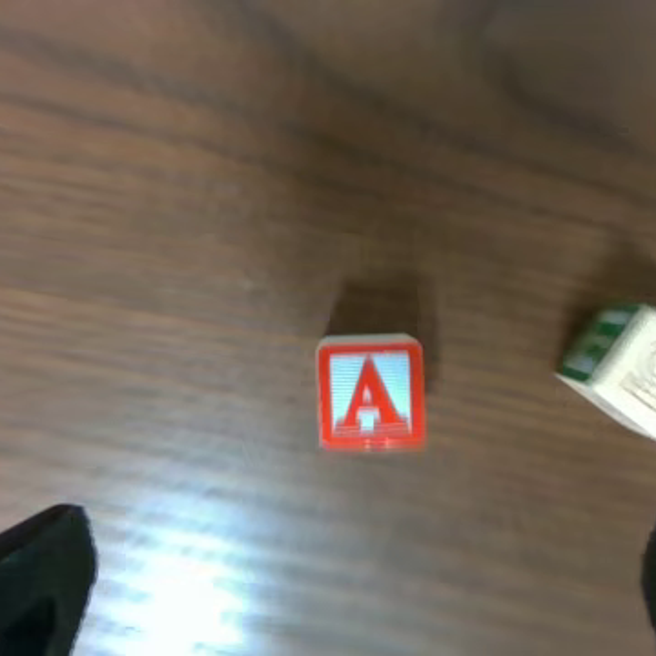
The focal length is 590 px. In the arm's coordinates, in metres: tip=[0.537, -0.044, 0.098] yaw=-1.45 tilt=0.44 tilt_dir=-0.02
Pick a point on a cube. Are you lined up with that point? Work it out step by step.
Cube: pixel (640, 367)
Where the gripper would land: (343, 443)
Offset right in the picture: about 0.085 m
Offset up in the picture: about 0.022 m
Picture right, in the arm's axes = (cos(yaw), sin(yaw)) = (cos(-1.45), sin(-1.45)) = (0.121, -0.993)
Picture up, in the arm's axes = (-sin(yaw), cos(yaw)) = (0.993, 0.121)
Move = offset right * picture right + offset up * picture up = 0.085 * (0.121, -0.993) + 0.022 * (0.993, 0.121) = (0.032, -0.082) m
Target = tip + move = (0.537, -0.044) + (0.032, -0.082) = (0.569, -0.126) m
Distance to move = sqrt(0.032^2 + (-0.082)^2) = 0.088 m
Lined up (within 0.02 m)? 0.088 >= 0.02, so no
